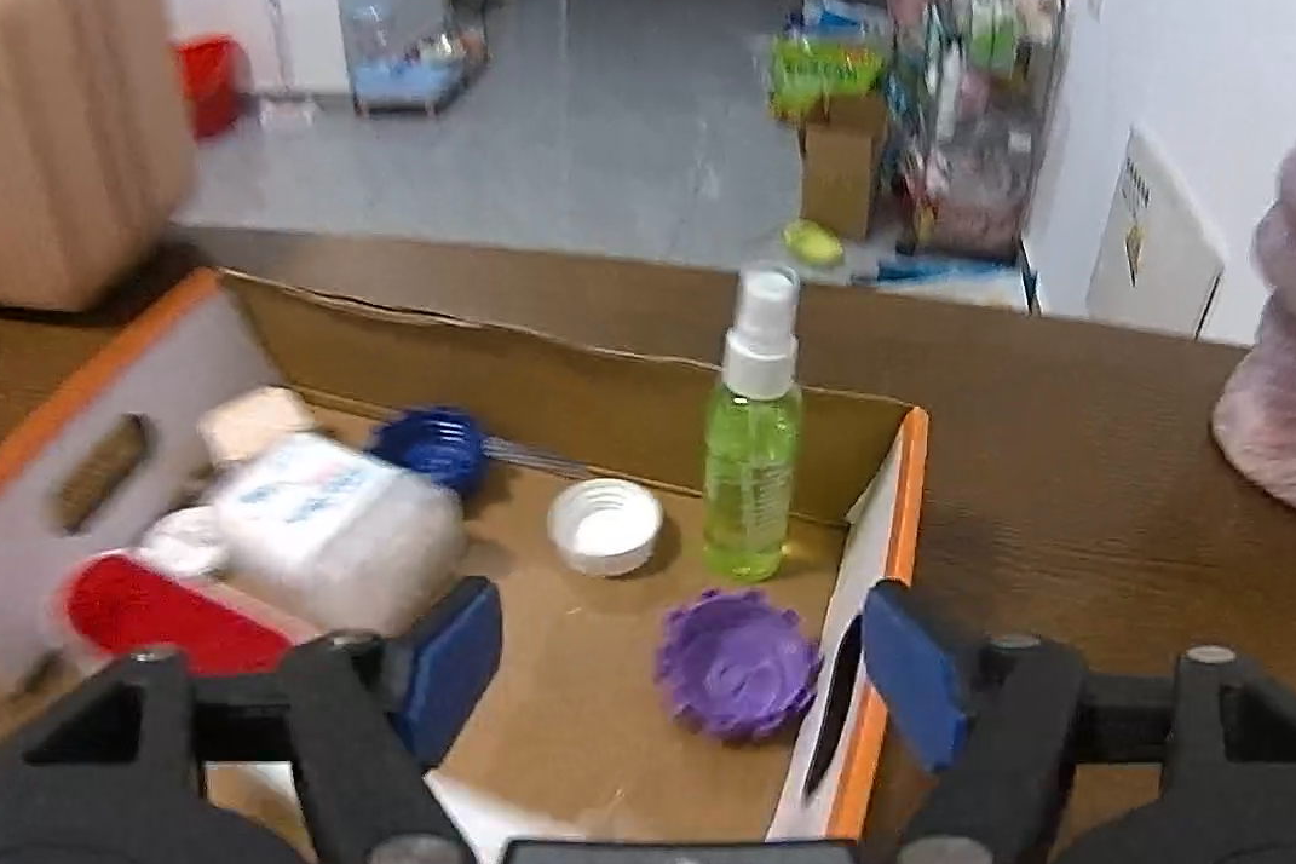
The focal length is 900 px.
In this image, the depth of the purple cap is roughly 29.4 cm.
Measured across, the purple cap comes to 5.6 cm.
The camera sees the cardboard box at a depth of 36.2 cm.
